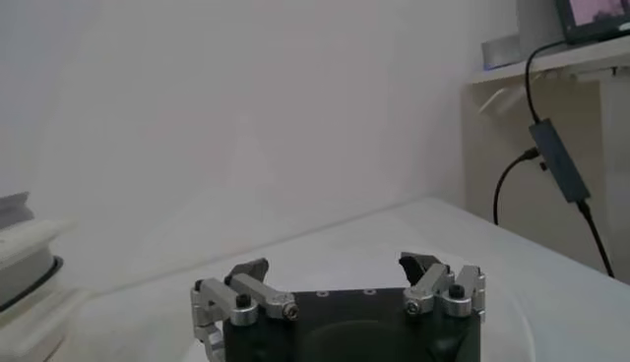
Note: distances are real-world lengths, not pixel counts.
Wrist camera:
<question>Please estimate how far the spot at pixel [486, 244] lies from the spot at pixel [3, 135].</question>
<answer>The segment joining the spot at pixel [486, 244] and the spot at pixel [3, 135] has a length of 77.8 centimetres.</answer>
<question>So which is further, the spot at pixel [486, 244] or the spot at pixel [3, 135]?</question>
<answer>Looking at the spot at pixel [486, 244] and the spot at pixel [3, 135], the one further back is the spot at pixel [3, 135].</answer>
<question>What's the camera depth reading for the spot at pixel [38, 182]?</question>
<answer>The range from the camera to the spot at pixel [38, 182] is 56.1 centimetres.</answer>
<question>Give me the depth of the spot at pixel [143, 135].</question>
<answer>From the lens, the spot at pixel [143, 135] is about 56.7 centimetres away.</answer>
